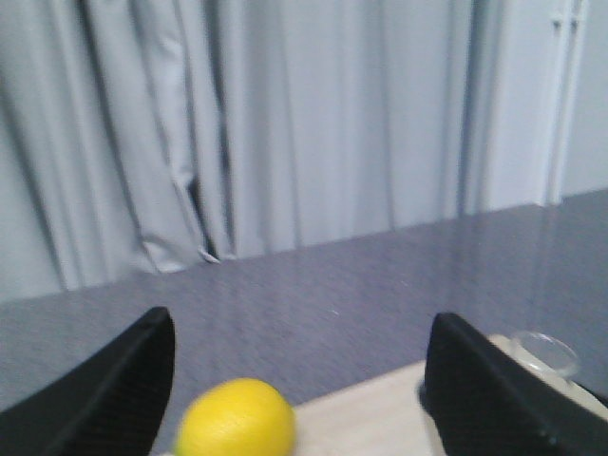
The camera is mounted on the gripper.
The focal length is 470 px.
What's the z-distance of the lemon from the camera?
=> I'd say 31.4 cm.
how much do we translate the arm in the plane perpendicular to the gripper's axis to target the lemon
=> Shift it 3.9 cm to the left and 16.9 cm down.
